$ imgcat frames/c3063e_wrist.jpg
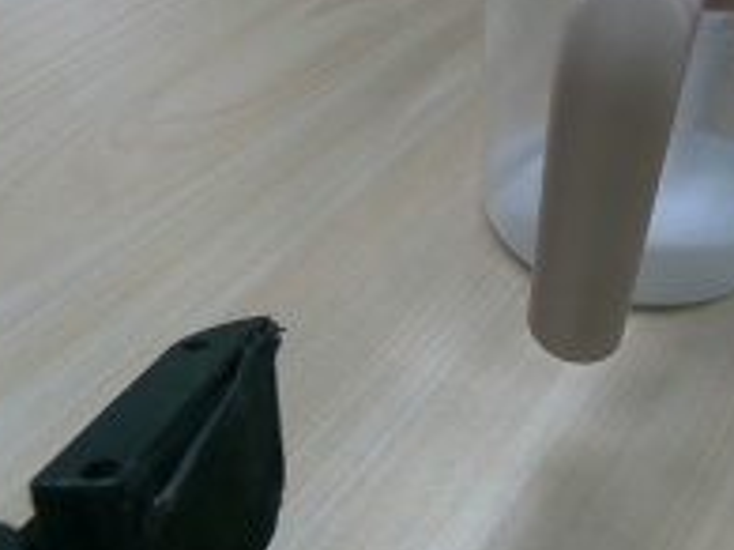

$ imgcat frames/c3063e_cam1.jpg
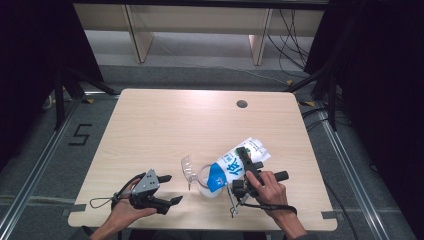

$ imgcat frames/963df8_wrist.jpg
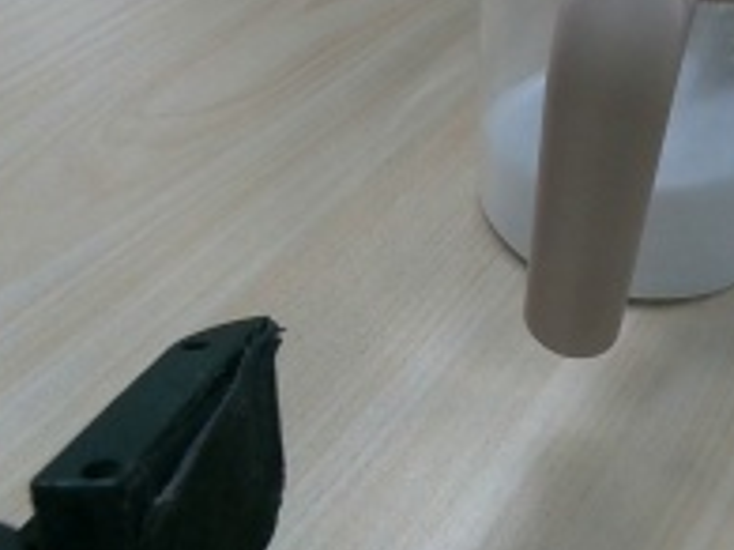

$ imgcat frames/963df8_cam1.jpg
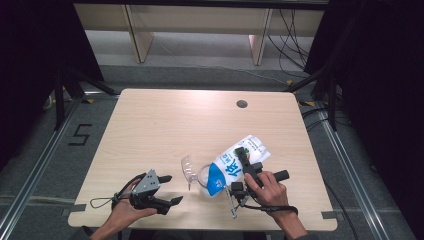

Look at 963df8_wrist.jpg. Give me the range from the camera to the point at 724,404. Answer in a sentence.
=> The point at 724,404 appears at a camera distance of 16.3 centimeters.
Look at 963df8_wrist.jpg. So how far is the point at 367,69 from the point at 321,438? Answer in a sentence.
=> As the crow flies, the point at 367,69 to the point at 321,438 is 13.0 centimeters.
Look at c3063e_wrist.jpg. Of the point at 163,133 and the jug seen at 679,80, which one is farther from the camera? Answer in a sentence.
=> Looking at the jug seen at 679,80 and the point at 163,133, the one further back is the point at 163,133.
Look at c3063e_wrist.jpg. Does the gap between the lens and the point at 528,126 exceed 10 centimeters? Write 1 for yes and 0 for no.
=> 1
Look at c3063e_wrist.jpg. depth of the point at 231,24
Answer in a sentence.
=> The estimated depth of the point at 231,24 from the camera is 28.2 centimeters.
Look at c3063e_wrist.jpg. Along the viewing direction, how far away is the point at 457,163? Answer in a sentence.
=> Along the camera's viewing axis, the point at 457,163 is 22.5 centimeters out.
